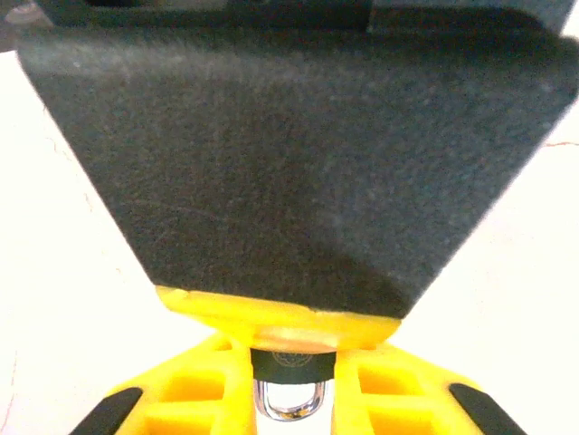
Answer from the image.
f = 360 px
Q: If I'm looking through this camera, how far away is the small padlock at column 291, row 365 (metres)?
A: Approx. 0.080 m.
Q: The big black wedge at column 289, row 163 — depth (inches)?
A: Approx. 1.5 in.
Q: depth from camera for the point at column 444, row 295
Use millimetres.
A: Approx. 167 mm.
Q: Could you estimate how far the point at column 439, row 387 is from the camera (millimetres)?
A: Approx. 63 mm.
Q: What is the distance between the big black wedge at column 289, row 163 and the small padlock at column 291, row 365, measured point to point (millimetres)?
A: Approx. 57 mm.
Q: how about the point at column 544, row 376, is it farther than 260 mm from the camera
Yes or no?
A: No.
